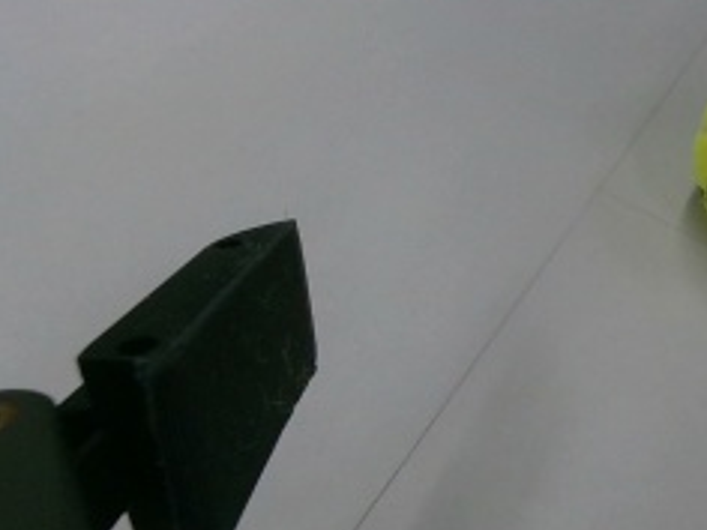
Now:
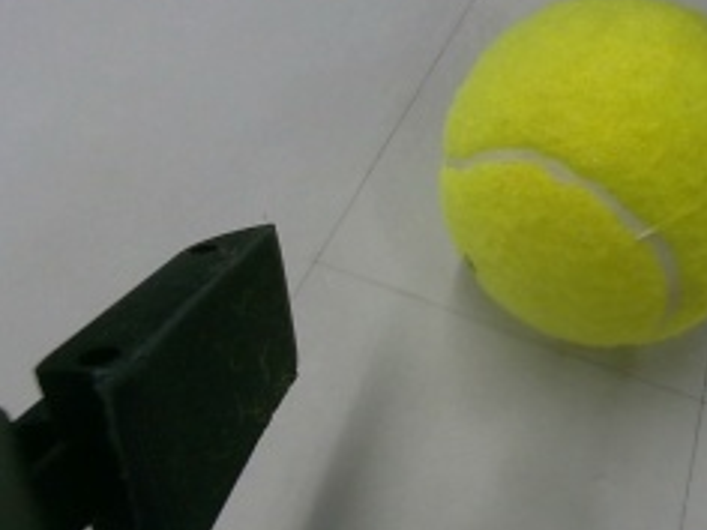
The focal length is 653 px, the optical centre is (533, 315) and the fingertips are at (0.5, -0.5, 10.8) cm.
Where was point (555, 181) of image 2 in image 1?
out of view
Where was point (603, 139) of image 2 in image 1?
out of view
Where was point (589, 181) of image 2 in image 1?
out of view
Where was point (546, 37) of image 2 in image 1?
out of view
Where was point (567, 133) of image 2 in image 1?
out of view
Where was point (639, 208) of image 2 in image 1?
out of view
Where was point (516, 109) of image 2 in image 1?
out of view
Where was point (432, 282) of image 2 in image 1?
[671, 209]
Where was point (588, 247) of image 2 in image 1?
out of view
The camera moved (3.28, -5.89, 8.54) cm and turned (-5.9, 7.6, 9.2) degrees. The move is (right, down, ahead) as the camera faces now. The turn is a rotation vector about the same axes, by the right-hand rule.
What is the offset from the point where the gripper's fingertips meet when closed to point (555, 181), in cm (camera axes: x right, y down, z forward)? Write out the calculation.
Same point in image 1: out of view, so can't triangulate
Estimated depth: about 10.2 cm
Right of the camera = (x - centre x) * depth / focal length = (555 - 533) * 10.2 / 653 = 0.3 cm
Down from the camera = (y - centre y) * depth / focal length = (181 - 315) * 10.2 / 653 = -2.1 cm
From the fingertips = (right, down, depth) - fingertips = (0.3, -2.1, 10.2) - (0.5, -0.5, 10.8) = (-0.2, -1.6, -0.6) cm
Would the fingertips close on that exact spot? maybe
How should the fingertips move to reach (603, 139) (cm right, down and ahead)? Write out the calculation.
Same point in image 1: out of view, so can't triangulate
Estimated depth: about 9.9 cm
Right of the camera = (x - centre x) * depth / focal length = (603 - 533) * 9.9 / 653 = 1.1 cm
Down from the camera = (y - centre y) * depth / focal length = (139 - 315) * 9.9 / 653 = -2.7 cm
From the fingertips = (right, down, depth) - fingertips = (1.1, -2.7, 9.9) - (0.5, -0.5, 10.8) = (0.6, -2.2, -0.9) cm
Would the fingertips close on that exact spot? no
